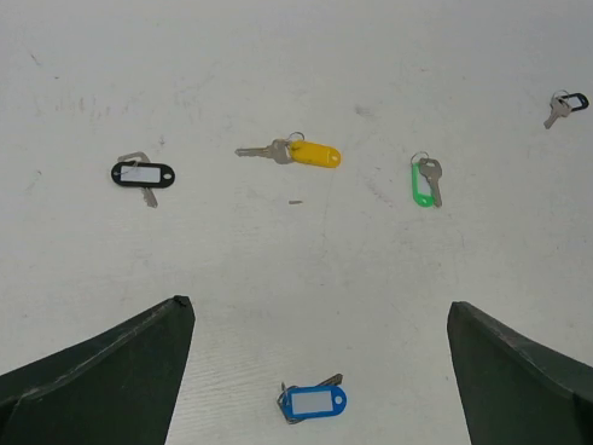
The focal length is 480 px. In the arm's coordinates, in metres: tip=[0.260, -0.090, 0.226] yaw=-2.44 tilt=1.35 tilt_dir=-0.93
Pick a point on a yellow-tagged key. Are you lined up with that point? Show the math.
Yellow-tagged key: pixel (307, 152)
Spot straight below the gripper: (250, 407)
Error right in the picture ≈ 0.031 m
Error up in the picture ≈ 0.224 m
Picture right, in the arm's axes = (cos(yaw), sin(yaw)) = (cos(-2.44), sin(-2.44)) = (-0.764, -0.645)
Picture up, in the arm's axes = (-sin(yaw), cos(yaw)) = (0.645, -0.764)
Move = error right × picture right + error up × picture up = 0.031 × (-0.764, -0.645) + 0.224 × (0.645, -0.764) = (0.121, -0.191) m
Goal = tip + move = (0.260, -0.090) + (0.121, -0.191) = (0.381, -0.281) m
Length of the move = √(0.121² + (-0.191)²) = 0.226 m
Lined up (within 0.02 m)? 0.226 ≥ 0.02, so no
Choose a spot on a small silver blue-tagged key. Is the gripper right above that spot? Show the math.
Small silver blue-tagged key: pixel (324, 400)
Spot straight below the gripper: (250, 407)
Error right in the picture ≈ 0.053 m
Error up in the picture ≈ 0.007 m
Picture right, in the arm's axes = (cos(yaw), sin(yaw)) = (cos(-2.44), sin(-2.44)) = (-0.764, -0.645)
Picture up, in the arm's axes = (-sin(yaw), cos(yaw)) = (0.645, -0.764)
Move = error right × picture right + error up × picture up = 0.053 × (-0.764, -0.645) + 0.007 × (0.645, -0.764) = (-0.036, -0.040) m
Goal = tip + move = (0.260, -0.090) + (-0.036, -0.040) = (0.224, -0.130) m
Length of the move = √((-0.036)² + (-0.040)²) = 0.054 m
Lined up (within 0.02 m)? 0.054 ≥ 0.02, so no
